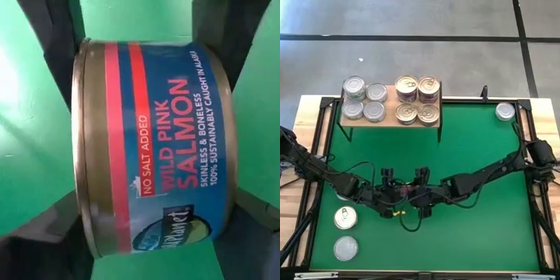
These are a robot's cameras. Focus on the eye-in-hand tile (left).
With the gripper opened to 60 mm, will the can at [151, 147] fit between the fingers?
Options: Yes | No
Yes

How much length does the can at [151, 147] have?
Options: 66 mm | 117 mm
66 mm

